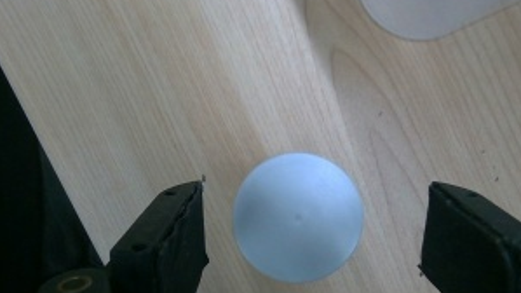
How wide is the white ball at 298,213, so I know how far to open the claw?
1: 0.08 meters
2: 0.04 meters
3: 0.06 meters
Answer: 2
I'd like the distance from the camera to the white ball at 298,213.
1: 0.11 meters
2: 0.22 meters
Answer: 1
